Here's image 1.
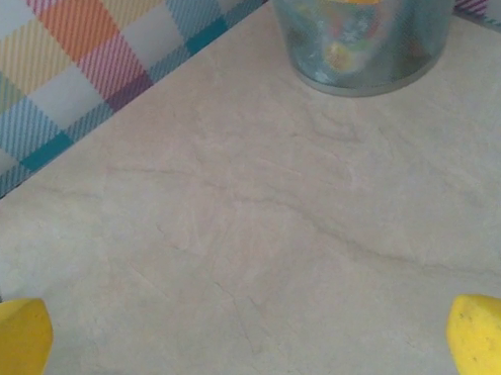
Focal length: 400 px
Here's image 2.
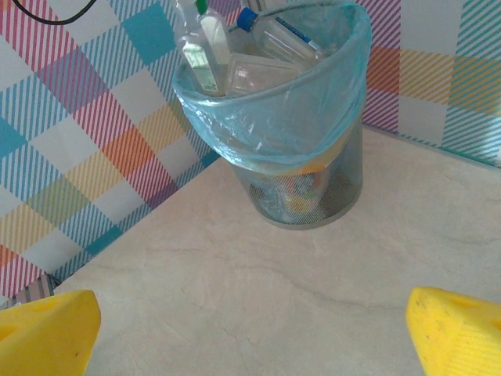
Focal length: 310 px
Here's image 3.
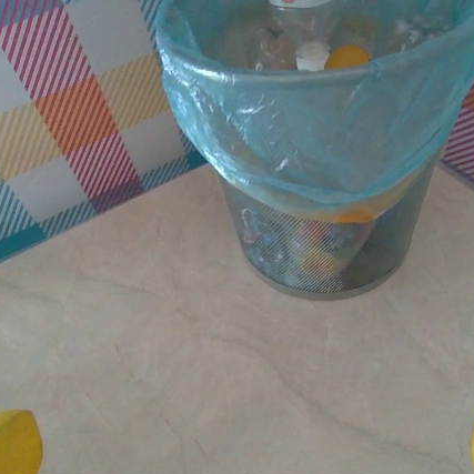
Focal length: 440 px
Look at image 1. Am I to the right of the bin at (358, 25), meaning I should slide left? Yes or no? No
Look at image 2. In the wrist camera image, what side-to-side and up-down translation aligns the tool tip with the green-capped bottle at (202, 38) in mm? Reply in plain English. Before approaching the green-capped bottle at (202, 38), the arm must first move 60 millimeters left and 72 millimeters up.
